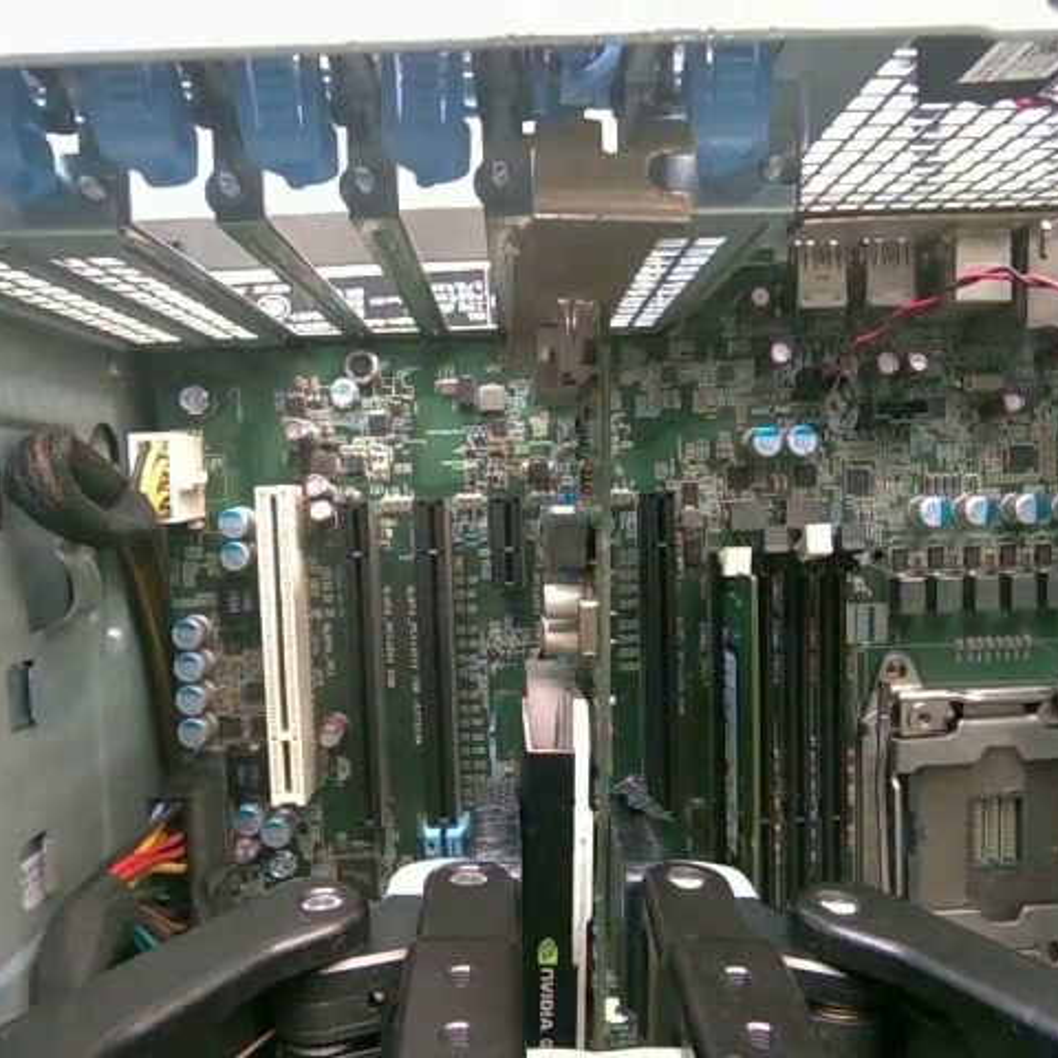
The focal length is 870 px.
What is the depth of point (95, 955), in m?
0.183
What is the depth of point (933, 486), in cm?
24.1
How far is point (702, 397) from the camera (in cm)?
23.9
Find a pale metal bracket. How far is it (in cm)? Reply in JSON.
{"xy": [589, 221], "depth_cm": 12.7}
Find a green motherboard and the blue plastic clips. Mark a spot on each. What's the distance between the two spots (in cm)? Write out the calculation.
Green motherboard: pixel (854, 441), depth ≈ 24.0 cm
Blue plastic clips: pixel (283, 113), depth ≈ 11.5 cm
Offset in the image plane ≈ 12.8 cm
Depth offset = 24.0 - 11.5 = 12.5 cm
Total distance = √(offset in the image plane² + depth offset²) = √(12.8² + 12.5²) = 17.9 cm
